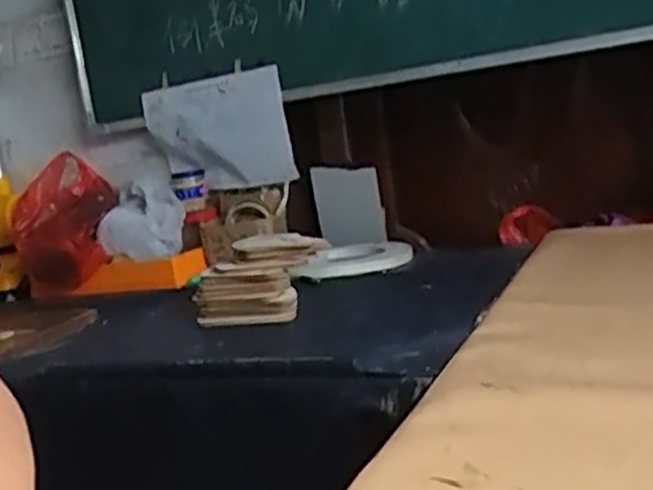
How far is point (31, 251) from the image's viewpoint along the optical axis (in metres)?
1.418

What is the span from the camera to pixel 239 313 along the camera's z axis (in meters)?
0.989

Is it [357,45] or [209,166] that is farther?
[209,166]

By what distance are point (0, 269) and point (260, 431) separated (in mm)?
1014

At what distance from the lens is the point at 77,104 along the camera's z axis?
1580 millimetres

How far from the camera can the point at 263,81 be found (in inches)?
54.71

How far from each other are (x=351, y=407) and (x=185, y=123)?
85.7cm

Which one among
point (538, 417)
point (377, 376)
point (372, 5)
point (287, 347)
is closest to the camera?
point (538, 417)

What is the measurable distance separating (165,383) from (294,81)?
2.288 ft

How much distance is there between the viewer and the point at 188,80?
1437 mm

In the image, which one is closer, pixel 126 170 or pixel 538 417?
pixel 538 417

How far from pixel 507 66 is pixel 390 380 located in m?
0.777

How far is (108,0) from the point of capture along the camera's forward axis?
4.895 ft

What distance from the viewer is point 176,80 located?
1.451 meters

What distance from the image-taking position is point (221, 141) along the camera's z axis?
1466 mm

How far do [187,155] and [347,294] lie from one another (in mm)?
575

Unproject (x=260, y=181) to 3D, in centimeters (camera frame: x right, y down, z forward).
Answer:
(-12.3, -11.7, 146.3)

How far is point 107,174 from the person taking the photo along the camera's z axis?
5.166 feet

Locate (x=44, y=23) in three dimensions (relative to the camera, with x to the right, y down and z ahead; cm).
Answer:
(-57.7, -45.3, 159.5)

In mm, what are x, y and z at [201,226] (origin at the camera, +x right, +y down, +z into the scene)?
(-235, -34, 1480)

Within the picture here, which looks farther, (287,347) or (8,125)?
(8,125)

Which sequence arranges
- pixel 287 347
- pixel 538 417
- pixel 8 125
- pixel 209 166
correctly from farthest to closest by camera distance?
1. pixel 8 125
2. pixel 209 166
3. pixel 287 347
4. pixel 538 417

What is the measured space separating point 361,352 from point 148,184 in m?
0.858
